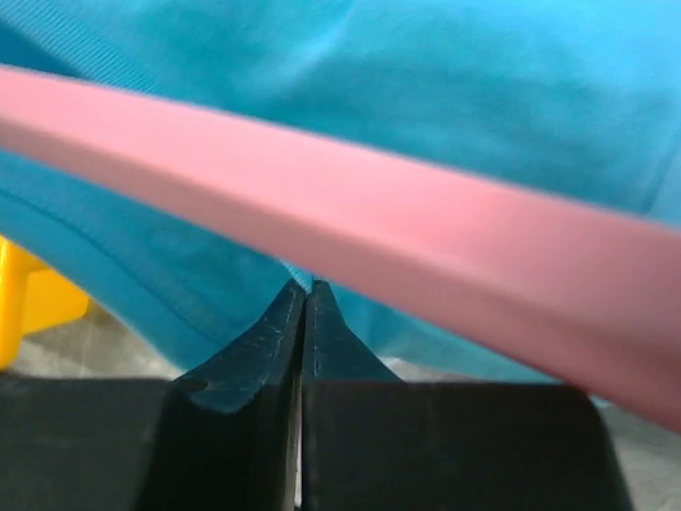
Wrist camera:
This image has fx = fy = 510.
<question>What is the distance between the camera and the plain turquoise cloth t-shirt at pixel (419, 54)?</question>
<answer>11.8 centimeters</answer>
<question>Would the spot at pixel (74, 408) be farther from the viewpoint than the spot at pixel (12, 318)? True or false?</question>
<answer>False</answer>
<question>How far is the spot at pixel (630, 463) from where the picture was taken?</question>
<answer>18.0 centimeters</answer>
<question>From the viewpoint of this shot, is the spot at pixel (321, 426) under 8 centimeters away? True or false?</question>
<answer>True</answer>
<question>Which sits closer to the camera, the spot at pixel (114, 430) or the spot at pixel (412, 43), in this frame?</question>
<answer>The spot at pixel (114, 430)</answer>
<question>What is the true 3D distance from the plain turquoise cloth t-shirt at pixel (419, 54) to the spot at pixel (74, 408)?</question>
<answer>10.9 centimeters</answer>
